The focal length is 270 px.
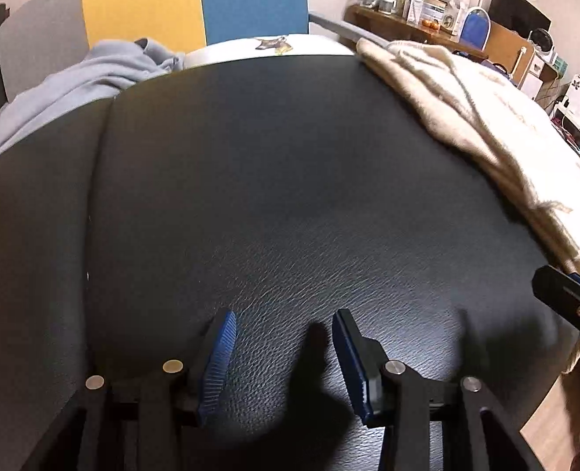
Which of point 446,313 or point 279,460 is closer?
point 279,460

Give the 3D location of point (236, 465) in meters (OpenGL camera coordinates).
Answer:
(-0.025, -0.110, -0.092)

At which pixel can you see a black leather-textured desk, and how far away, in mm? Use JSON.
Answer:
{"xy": [289, 182], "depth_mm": 198}

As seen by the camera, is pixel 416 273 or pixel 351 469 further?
pixel 416 273

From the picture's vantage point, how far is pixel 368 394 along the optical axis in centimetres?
6.7

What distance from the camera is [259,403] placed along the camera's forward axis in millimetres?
113

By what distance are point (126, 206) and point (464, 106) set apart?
0.371 meters

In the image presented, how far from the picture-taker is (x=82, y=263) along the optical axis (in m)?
0.148

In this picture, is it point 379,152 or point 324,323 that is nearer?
point 324,323

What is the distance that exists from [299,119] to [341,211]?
0.121 m

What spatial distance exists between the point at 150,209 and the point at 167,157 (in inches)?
2.33

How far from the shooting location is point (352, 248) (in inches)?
6.61

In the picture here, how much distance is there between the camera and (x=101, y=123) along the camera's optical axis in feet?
0.815

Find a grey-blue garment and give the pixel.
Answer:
(69, 89)

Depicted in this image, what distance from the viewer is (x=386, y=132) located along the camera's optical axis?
251mm

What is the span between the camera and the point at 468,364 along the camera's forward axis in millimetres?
124

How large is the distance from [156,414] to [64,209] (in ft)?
0.690

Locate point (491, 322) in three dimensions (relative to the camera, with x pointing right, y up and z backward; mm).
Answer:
(138, -58, -140)

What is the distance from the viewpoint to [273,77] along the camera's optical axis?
0.312 metres
